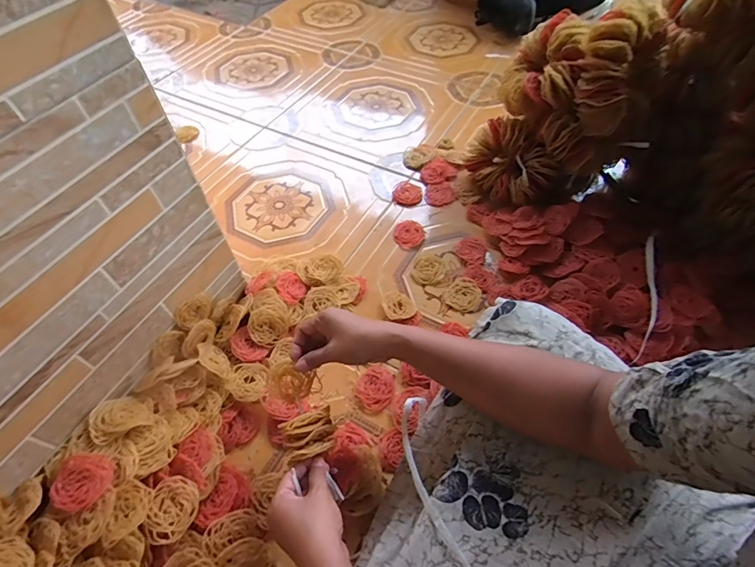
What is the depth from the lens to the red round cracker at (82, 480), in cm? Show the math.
Edge pixels: (51, 483), (111, 483)
Physical size parallel to the image plane ≈ 6.7 cm
Size in pixels = 111 - 51 = 60 px
Focal length ≈ 420 px
Depth = focal length · physical size / size in pixels = 420 · 6.7 / 60 = 46.9 cm
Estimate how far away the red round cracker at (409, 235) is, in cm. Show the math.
Edge pixels: (393, 234), (425, 234)
Physical size parallel to the image plane ≈ 6.3 cm
Size in pixels = 425 - 393 = 32 px
Depth = focal length · physical size / size in pixels = 420 · 6.3 / 32 = 82.7 cm
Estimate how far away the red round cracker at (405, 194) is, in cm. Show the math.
Edge pixels: (391, 194), (423, 194)
Physical size parallel to the image plane ≈ 6.4 cm
Size in pixels = 423 - 391 = 32 px
Depth = focal length · physical size / size in pixels = 420 · 6.4 / 32 = 84.0 cm
